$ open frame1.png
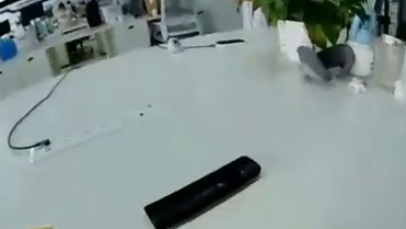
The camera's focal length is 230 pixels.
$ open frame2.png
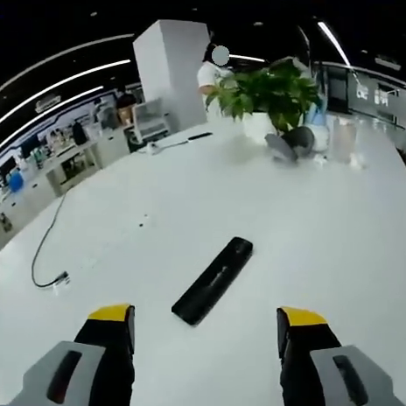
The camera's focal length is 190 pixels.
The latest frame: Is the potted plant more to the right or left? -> right
